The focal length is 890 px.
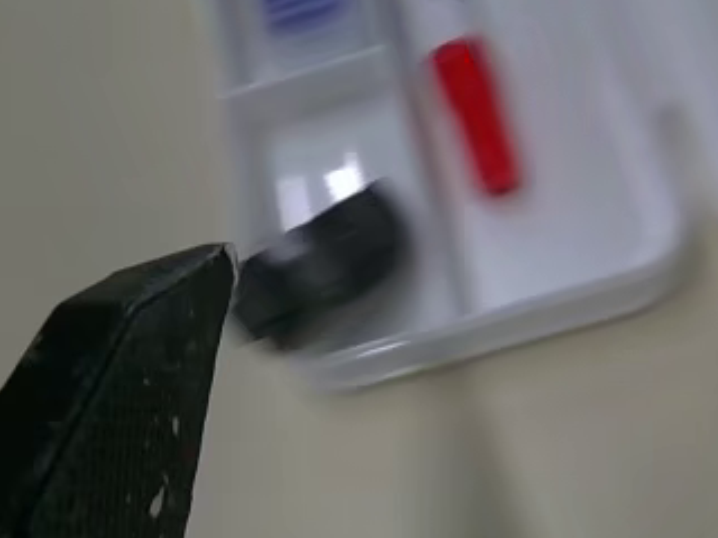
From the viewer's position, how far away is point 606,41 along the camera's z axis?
184 millimetres

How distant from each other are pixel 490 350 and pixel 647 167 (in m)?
0.049

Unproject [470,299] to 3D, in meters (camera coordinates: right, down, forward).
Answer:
(0.023, 0.006, 0.176)

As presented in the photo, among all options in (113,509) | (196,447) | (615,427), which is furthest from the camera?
(615,427)

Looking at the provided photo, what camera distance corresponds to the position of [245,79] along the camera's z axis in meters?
0.208

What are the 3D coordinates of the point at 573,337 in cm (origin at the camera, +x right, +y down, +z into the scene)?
(4.2, 1.3, 17.2)

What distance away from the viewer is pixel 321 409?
18.1 cm

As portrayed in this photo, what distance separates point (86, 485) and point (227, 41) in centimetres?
15.7

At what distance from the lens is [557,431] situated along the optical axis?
0.169 m

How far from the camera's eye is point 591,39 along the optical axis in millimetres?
185

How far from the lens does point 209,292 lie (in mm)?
99

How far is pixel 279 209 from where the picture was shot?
19.4 cm

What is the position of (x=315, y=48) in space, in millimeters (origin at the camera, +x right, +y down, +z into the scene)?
(-9, -49, 194)

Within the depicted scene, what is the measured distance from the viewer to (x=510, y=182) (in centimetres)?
17.5

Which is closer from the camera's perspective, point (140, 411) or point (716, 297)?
point (140, 411)

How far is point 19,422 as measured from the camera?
68 millimetres

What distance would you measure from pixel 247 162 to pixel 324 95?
0.023 m

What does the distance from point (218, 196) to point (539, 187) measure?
71 mm

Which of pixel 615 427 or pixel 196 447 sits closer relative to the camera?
pixel 196 447

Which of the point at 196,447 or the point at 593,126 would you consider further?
the point at 593,126

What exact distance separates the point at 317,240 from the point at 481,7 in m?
0.070

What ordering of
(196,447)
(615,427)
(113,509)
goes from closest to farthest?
1. (113,509)
2. (196,447)
3. (615,427)

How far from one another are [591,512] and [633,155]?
70 mm
